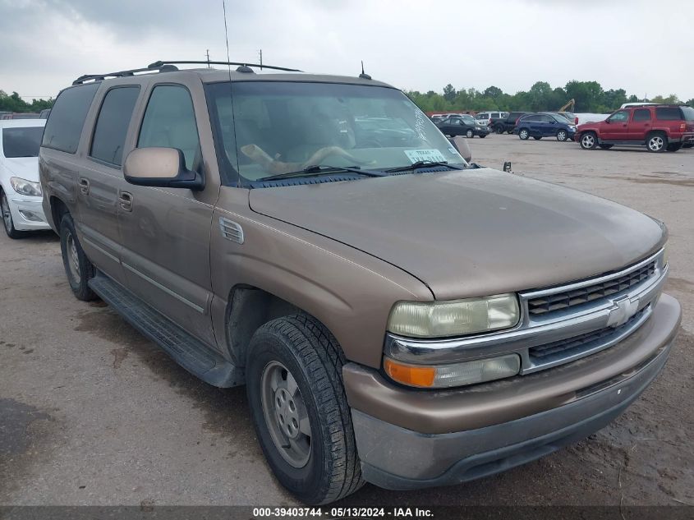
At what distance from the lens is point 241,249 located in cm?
271

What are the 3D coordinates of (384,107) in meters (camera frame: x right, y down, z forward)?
(0.24, -0.96, 3.80)

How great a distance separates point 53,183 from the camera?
17.4ft

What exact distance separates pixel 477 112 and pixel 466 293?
194ft

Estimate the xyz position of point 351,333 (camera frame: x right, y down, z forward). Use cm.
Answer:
(2, 26, 214)

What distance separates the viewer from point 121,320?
496 centimetres

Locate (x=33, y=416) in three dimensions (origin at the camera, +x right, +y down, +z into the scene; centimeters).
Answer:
(-176, 88, 339)

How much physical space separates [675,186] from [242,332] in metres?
12.8

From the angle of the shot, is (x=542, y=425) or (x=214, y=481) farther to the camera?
(x=214, y=481)

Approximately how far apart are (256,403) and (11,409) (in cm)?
166

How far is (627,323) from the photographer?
2.52 metres

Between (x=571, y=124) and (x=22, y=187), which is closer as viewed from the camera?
(x=22, y=187)

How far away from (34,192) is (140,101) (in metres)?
4.81

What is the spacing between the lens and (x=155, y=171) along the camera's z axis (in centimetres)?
288

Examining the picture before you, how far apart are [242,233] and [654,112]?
24184 millimetres

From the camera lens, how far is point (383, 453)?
2.12 meters

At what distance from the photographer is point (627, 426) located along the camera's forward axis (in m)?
3.24

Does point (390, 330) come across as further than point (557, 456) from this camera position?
No

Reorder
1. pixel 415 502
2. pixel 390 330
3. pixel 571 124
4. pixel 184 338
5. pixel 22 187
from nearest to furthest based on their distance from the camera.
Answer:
pixel 390 330 → pixel 415 502 → pixel 184 338 → pixel 22 187 → pixel 571 124

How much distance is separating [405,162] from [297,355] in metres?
1.49

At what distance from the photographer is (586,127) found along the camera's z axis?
2552cm

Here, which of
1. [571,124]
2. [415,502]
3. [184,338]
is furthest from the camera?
[571,124]

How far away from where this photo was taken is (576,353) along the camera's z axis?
225 cm
